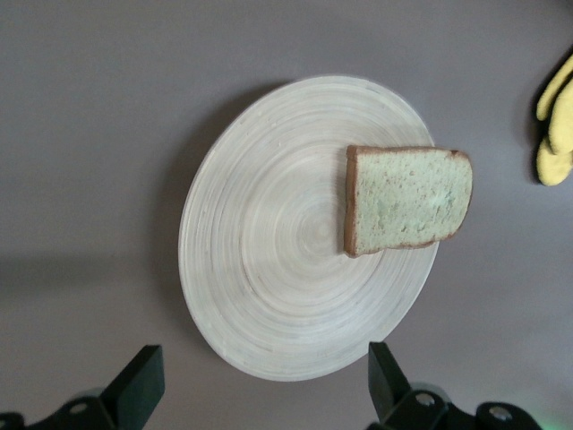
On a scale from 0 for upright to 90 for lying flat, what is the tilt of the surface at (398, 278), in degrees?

69°

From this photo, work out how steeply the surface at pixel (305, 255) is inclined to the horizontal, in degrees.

2°

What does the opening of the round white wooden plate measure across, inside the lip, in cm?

28.3 cm

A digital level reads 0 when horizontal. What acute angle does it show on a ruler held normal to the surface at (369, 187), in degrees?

74°

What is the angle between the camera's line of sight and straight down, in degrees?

30°

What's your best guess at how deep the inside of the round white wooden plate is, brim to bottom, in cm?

3.1 cm

